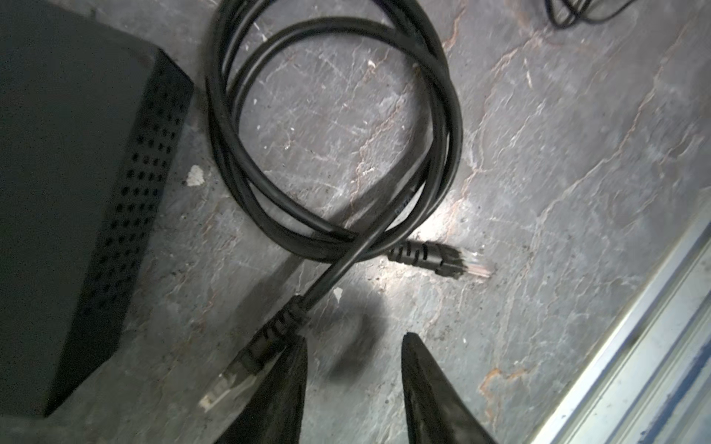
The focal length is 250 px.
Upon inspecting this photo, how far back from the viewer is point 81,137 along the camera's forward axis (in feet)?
0.23

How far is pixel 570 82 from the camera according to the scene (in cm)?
12.8

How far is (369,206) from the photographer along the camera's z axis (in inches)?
4.33

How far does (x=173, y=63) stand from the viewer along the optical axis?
80 millimetres

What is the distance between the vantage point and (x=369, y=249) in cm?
9.7

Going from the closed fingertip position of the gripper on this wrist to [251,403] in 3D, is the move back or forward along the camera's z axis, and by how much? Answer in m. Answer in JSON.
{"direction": "back", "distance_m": 0.027}

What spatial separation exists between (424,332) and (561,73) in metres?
0.14

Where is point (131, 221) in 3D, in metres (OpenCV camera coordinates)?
(-0.073, 0.004, 0.082)

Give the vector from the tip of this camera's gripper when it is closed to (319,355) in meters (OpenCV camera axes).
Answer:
(-0.014, 0.008, 0.013)

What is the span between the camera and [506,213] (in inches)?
4.85

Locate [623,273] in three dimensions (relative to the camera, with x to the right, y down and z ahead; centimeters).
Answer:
(15.0, 3.3, 13.9)

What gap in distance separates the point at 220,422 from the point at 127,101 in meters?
0.11

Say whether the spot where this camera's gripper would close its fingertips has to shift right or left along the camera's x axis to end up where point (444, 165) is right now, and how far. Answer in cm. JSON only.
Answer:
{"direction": "right", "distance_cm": 3.7}

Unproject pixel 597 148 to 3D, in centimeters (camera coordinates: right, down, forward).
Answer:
(13.0, -3.1, 13.3)

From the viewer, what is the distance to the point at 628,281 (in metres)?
0.14

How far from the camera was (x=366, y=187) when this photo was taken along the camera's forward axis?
0.11 m

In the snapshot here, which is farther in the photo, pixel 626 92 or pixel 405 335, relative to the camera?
pixel 626 92

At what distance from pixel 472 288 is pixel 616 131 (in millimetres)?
114

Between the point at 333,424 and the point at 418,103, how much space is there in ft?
0.46

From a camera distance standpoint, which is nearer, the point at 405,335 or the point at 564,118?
the point at 405,335

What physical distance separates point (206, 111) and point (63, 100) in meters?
0.04

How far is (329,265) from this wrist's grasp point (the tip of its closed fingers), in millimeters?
33

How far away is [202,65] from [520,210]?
0.15 meters

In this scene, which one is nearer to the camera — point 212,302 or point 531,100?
point 212,302

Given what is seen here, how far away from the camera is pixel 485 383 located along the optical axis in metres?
0.12
